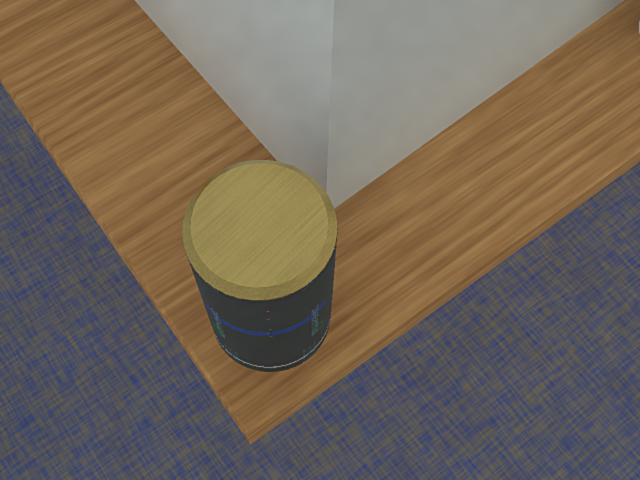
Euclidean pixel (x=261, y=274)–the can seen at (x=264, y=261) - 0.6 centimeters.
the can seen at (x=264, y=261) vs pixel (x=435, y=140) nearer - The can seen at (x=264, y=261).
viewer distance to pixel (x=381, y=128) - 43.5 centimeters.
